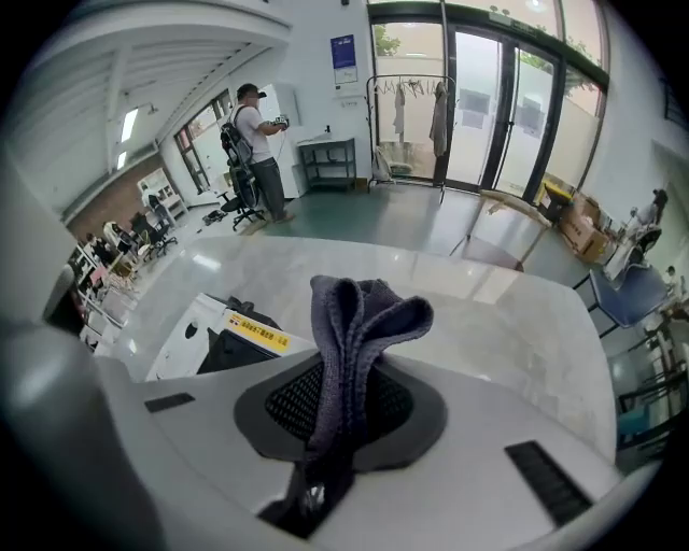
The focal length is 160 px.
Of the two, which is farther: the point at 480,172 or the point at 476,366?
the point at 480,172

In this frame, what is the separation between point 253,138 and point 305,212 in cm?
105.3

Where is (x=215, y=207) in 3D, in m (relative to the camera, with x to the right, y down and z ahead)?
(-3.445, -1.678, 3.517)

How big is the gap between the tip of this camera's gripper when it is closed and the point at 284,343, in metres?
0.053

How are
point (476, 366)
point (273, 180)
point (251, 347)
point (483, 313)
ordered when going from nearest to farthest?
point (251, 347)
point (476, 366)
point (483, 313)
point (273, 180)

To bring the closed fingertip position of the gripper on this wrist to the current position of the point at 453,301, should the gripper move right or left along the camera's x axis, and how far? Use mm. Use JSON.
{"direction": "right", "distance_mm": 172}

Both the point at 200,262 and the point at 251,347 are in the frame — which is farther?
the point at 200,262

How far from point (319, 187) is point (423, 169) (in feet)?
5.508

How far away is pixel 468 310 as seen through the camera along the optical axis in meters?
0.205

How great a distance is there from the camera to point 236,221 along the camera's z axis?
8.650ft

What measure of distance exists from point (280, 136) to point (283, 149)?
0.181 meters

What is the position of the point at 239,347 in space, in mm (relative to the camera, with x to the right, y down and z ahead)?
(-99, 72, 129)

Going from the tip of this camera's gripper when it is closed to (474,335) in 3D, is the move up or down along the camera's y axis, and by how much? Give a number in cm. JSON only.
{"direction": "down", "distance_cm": 3.6}

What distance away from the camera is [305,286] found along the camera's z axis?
0.280m

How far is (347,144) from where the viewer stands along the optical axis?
1715mm

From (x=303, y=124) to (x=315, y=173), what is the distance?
786mm

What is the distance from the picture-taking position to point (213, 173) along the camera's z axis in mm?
2887

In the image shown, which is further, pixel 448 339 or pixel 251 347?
pixel 448 339

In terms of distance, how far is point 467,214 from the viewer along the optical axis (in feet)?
5.396

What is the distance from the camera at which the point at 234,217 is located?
2.864 meters

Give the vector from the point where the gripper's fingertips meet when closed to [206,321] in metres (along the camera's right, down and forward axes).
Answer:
(-0.152, 0.006, 0.042)

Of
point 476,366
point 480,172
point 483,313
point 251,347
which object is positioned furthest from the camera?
point 480,172

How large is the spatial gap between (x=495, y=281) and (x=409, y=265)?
16.3cm

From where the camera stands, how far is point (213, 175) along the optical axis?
2.898 m

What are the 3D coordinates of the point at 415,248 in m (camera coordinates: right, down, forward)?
(0.624, -0.197, 1.382)

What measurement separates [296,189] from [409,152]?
1767mm

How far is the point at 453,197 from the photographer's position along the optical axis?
1.941 meters
